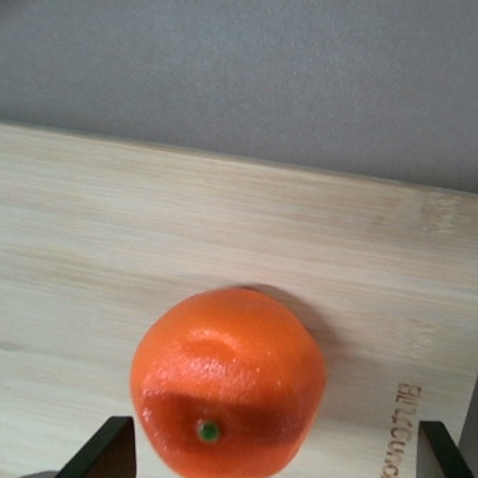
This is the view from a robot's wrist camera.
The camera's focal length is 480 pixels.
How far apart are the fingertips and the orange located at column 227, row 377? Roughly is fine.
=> The gap is 3 cm.
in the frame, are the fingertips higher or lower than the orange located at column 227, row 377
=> In the frame, the fingertips appear lower than the orange located at column 227, row 377.
